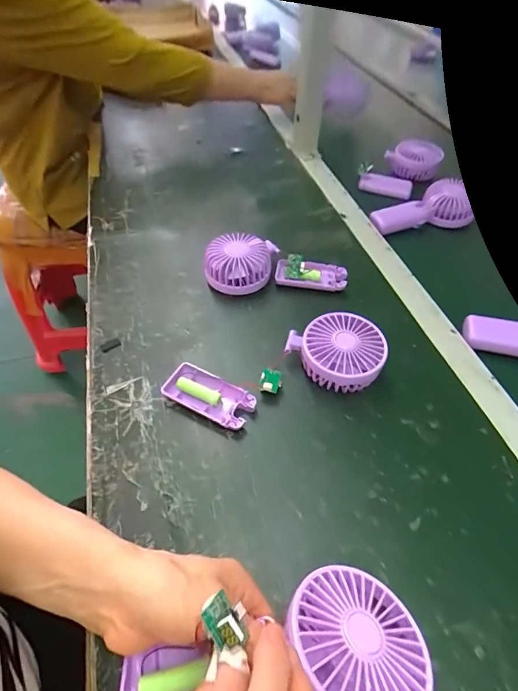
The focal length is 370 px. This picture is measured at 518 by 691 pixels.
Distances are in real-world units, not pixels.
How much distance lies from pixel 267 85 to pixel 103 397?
2.682 feet

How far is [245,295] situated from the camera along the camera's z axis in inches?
19.34

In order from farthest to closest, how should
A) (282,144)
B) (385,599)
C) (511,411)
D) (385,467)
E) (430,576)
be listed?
(282,144)
(511,411)
(385,467)
(430,576)
(385,599)

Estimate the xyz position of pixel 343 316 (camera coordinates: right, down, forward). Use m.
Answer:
(0.094, -0.032, 0.416)

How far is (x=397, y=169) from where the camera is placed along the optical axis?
2.370 ft

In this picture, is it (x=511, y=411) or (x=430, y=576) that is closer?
(x=430, y=576)

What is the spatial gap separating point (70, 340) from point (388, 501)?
1.145 m

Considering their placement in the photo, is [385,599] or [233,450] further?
[233,450]

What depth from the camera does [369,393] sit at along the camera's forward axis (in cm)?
40.5

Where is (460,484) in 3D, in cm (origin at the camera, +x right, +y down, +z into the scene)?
(18.5, 12.8, 34.0)

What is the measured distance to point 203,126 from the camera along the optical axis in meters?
0.843

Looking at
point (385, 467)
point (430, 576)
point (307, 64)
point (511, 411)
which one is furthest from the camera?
point (307, 64)

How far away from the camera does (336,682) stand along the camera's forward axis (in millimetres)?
198

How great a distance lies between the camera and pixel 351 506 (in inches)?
12.95

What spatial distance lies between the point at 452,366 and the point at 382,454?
150 mm

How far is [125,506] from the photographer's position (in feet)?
1.068

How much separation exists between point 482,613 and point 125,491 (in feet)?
0.996

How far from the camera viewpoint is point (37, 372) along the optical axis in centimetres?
132.2

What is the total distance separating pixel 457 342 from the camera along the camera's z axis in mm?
455

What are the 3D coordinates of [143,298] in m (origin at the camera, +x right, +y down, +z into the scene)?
(-0.150, -0.061, 0.490)

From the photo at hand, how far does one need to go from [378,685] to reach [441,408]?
0.258 metres

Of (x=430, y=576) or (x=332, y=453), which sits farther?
(x=332, y=453)

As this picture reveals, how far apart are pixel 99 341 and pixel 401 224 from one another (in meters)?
0.499
